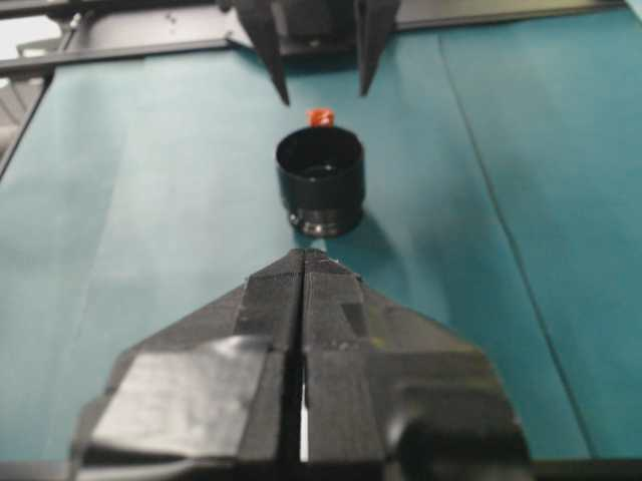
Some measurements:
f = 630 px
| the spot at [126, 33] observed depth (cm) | 82.6 |
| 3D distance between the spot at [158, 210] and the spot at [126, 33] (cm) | 39.7 |
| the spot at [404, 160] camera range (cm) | 58.2 |
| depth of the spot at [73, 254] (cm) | 52.1 |
